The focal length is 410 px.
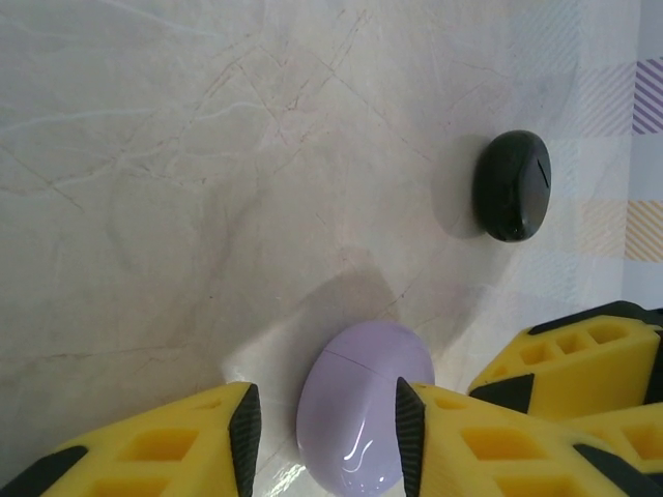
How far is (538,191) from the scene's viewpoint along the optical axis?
0.176 m

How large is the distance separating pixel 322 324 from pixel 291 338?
0.038 ft

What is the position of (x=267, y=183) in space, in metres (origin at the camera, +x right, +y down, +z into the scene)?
(-0.014, -0.016, 0.096)

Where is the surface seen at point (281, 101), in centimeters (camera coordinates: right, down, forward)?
(-1.1, -3.5, 9.7)

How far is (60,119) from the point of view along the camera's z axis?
0.213ft

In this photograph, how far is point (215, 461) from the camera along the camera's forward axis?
0.063m

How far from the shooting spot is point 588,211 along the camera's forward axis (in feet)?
1.134

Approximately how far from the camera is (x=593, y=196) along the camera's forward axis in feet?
1.146

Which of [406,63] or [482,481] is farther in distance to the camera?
[406,63]

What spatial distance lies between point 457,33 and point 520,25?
0.067 metres

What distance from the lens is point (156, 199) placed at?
0.078 metres

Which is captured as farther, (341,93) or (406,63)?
(406,63)

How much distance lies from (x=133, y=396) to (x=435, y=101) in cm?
13.2

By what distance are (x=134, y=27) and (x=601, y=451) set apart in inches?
4.08

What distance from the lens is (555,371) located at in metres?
0.130

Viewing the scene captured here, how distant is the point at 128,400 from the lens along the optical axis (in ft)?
0.255

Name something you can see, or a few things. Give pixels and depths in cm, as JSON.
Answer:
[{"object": "closed lavender charging case", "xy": [363, 409], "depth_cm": 10.0}, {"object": "closed black case", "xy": [513, 185], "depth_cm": 16.4}]

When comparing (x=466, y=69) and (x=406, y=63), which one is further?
(x=466, y=69)
